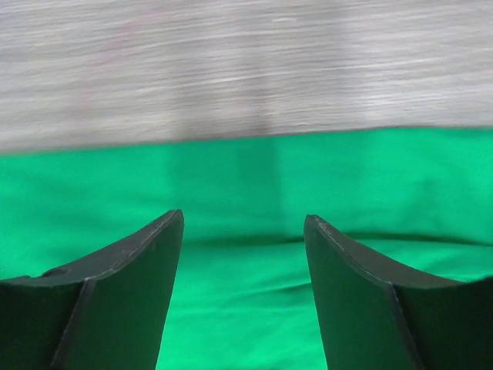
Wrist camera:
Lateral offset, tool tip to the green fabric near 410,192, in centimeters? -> right by 11.0
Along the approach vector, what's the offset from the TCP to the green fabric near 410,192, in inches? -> 1.6
